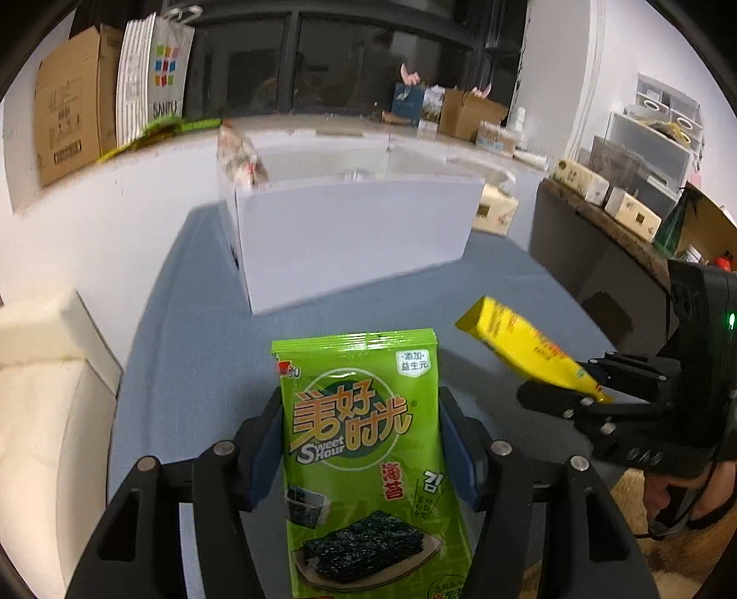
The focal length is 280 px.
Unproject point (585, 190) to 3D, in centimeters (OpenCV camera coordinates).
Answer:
(55.3, -32.0, 49.1)

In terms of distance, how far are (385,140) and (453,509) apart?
0.56m

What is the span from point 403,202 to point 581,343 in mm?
282

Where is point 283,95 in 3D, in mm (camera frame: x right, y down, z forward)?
(-277, -767, 719)

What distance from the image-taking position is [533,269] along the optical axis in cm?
39.7

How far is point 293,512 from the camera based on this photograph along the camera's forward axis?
8.1 cm

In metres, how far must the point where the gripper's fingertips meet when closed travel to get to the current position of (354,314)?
0.14

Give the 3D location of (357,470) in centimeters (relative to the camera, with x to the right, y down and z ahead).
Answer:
(-0.2, 5.3, 8.9)

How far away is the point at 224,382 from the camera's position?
19.6 centimetres

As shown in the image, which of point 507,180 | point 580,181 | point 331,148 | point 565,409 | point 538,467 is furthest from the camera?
point 580,181

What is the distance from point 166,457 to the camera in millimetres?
143

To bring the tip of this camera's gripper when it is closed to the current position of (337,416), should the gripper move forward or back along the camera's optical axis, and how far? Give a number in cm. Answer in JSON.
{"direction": "back", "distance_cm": 3.4}

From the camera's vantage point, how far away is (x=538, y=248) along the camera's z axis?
0.78 meters

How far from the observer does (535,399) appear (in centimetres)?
14.7

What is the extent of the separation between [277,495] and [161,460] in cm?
8.7

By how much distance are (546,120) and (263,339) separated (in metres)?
0.95

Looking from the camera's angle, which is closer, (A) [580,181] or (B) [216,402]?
(B) [216,402]

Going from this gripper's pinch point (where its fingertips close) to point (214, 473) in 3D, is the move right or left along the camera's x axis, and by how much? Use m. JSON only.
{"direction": "left", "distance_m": 0.040}

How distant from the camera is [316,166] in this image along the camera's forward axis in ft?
1.24

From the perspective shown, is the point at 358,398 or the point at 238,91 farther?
the point at 238,91

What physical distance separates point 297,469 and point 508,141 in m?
0.84

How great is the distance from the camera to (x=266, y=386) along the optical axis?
200mm

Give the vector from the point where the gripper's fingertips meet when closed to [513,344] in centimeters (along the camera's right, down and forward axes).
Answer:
(7.8, -2.1, 0.2)

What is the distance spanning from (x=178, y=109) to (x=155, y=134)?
0.41 m

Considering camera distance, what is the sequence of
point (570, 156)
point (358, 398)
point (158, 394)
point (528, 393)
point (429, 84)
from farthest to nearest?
point (429, 84)
point (570, 156)
point (158, 394)
point (528, 393)
point (358, 398)

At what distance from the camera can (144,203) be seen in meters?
0.38

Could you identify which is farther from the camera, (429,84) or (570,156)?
(429,84)
